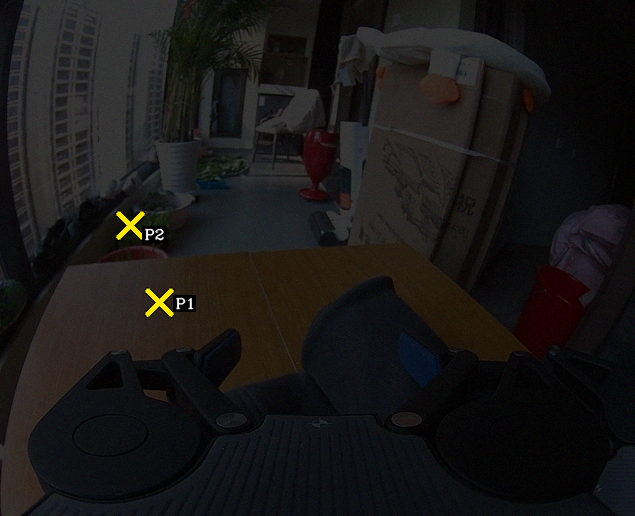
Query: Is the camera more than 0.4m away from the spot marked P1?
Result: No
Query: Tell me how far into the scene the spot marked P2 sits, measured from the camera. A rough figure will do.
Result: 1.21m
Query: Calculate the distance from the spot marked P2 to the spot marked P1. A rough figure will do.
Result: 1.20m
